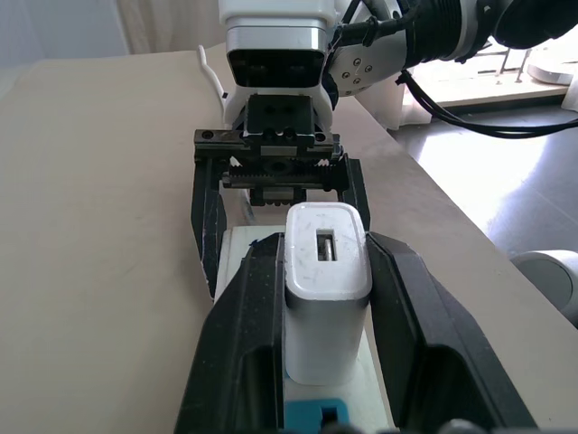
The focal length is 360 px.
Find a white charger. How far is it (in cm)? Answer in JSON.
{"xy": [324, 297], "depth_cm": 8.4}
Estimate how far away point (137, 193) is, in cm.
25.1
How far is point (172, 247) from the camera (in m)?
0.209
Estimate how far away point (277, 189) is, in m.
0.208
